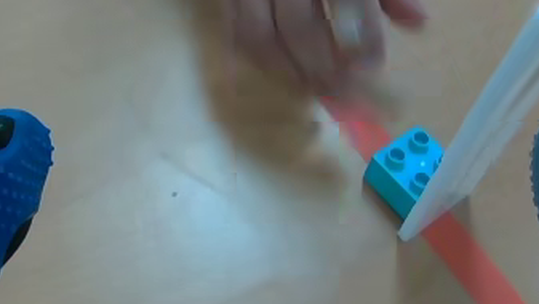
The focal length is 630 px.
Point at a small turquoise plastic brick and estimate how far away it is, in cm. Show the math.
Position in the image: (405, 167)
Endpoints: (382, 199), (424, 131)
Size in the image = sqrt((424 - 382)^2 + (199 - 131)^2) = 80 px
Real size ≈ 3.7 cm
Distance = focal length * real size / size in the image = 630 * 3.7 / 80 = 29.1 cm
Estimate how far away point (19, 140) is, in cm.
10.2
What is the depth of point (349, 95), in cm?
32.2
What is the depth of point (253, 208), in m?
0.284
